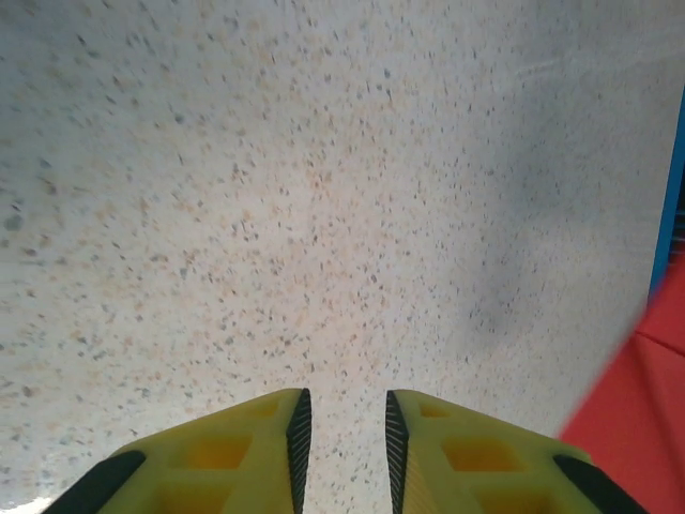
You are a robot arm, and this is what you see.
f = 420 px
nearest to cam (the red paper sheet at x=642, y=418|the spot at pixel x=137, y=162) - the spot at pixel x=137, y=162
closest to lens, the spot at pixel x=414, y=197 or the spot at pixel x=30, y=397 - the spot at pixel x=30, y=397
the spot at pixel x=56, y=342–the spot at pixel x=15, y=172 distance - 6 cm
lens-to-spot at pixel x=648, y=439 distance - 19 cm
camera range to the spot at pixel x=193, y=138 - 16 cm
the spot at pixel x=56, y=342 depth value - 14 cm
